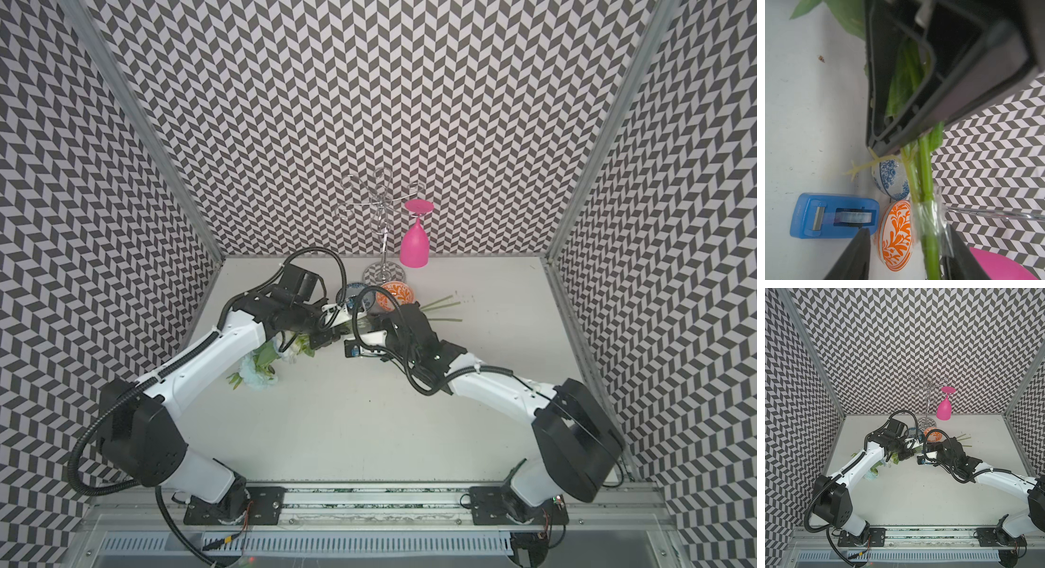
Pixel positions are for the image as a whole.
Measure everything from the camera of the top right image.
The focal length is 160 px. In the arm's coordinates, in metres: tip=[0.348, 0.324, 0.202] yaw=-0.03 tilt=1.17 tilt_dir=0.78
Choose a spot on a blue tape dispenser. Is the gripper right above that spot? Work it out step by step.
Blue tape dispenser: at (829, 216)
Spot straight below the gripper: (768, 211)
Offset right in the picture ~ 0.061 m
Offset up in the picture ~ -0.008 m
Picture right, in the arm's axes = (cos(yaw), sin(yaw)) = (cos(-0.03), sin(-0.03)) = (1.000, -0.030)
Picture up, in the arm's axes = (-sin(yaw), cos(yaw)) = (0.030, 1.000)
Move = offset right * picture right + offset up * picture up = 0.061 * (1.000, -0.030) + (-0.008) * (0.030, 1.000) = (0.061, -0.010) m
New position = tip + move = (0.348, 0.324) + (0.061, -0.010) = (0.409, 0.314) m
Length of the move = sqrt(0.061**2 + (-0.010)**2) = 0.062 m
Lined up (within 0.02 m)? 0.062 >= 0.02, so no
